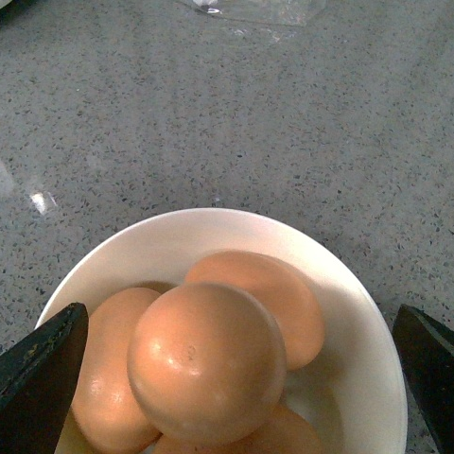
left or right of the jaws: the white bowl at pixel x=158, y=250 left
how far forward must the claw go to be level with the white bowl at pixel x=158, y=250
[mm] 46
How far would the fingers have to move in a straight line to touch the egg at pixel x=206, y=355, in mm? 19
